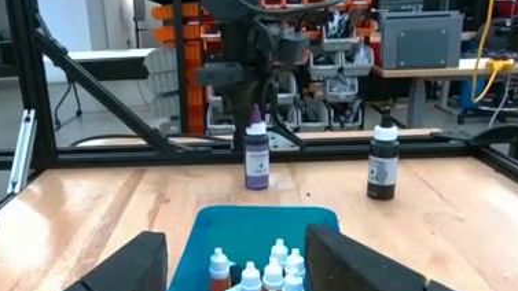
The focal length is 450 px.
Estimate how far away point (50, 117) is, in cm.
82.1
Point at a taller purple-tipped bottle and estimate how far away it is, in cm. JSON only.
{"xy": [257, 137], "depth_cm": 63.9}
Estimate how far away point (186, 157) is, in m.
0.812
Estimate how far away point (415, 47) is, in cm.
243.0
